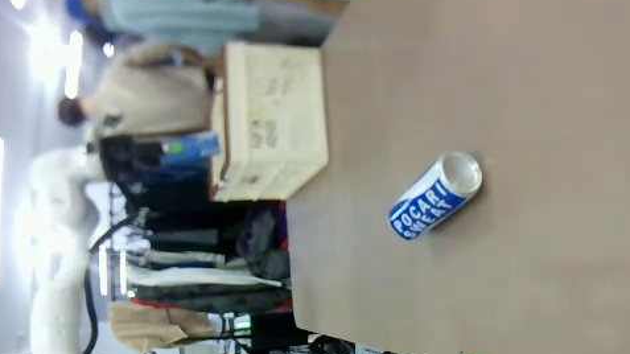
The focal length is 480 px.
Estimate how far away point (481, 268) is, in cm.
48.8
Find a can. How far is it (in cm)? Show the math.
Location: (453, 180)
Endpoints: (419, 179), (453, 213)
Span in pixels = √((453 − 419)² + (213 − 179)²) = 48 px
Actual span ≈ 5.3 cm
Depth = focal length × actual span / span in pixels = 480 × 5.3 / 48 = 53.0 cm
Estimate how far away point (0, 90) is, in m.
2.904
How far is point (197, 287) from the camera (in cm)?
195.4
